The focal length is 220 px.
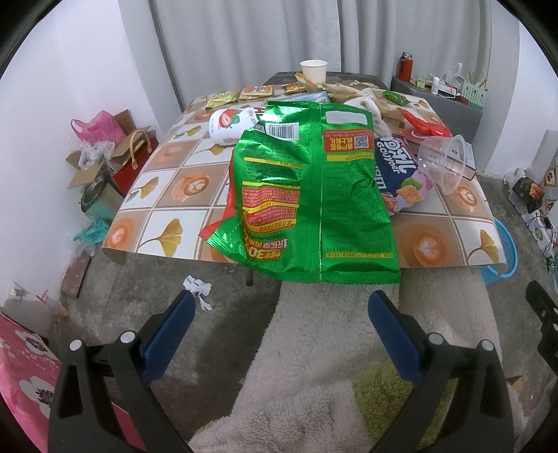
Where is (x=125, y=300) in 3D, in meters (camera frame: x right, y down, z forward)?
(-0.680, 0.292, 0.735)

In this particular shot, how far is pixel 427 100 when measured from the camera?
0.715 m

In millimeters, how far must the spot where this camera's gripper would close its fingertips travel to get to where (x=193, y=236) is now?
126

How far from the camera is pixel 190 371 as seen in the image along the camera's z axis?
57.2 cm

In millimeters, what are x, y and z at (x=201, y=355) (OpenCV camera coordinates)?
(-266, 411, 607)

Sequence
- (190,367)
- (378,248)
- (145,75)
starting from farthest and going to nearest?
(145,75), (190,367), (378,248)

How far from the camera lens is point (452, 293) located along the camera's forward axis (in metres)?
0.144

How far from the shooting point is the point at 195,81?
964 millimetres

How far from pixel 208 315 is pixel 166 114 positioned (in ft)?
3.572

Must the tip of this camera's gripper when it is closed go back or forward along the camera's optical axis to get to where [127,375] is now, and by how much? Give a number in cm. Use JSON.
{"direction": "back", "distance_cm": 9.0}

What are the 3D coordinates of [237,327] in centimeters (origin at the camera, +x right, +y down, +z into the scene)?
(-14.2, 31.2, 66.2)

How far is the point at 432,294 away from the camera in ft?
0.484

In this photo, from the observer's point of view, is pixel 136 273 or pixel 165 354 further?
pixel 136 273

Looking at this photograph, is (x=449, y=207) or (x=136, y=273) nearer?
(x=449, y=207)

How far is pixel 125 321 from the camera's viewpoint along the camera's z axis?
67.9 centimetres

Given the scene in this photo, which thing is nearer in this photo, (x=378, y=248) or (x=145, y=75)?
(x=378, y=248)

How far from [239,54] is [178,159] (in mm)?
987

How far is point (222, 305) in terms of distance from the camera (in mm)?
714

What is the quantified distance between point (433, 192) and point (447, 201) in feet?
0.070

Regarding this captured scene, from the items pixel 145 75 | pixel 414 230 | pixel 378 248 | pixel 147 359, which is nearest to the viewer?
pixel 147 359

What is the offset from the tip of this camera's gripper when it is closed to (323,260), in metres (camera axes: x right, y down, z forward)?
(0.033, -0.015, 0.029)

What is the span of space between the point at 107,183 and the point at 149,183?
0.861 m

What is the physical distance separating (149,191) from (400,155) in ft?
1.150

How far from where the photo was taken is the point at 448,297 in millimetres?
143

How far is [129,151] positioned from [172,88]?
497 mm

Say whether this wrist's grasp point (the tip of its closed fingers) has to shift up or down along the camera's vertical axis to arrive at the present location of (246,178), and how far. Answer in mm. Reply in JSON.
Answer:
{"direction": "up", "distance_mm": 79}

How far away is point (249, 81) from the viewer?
97.7 cm
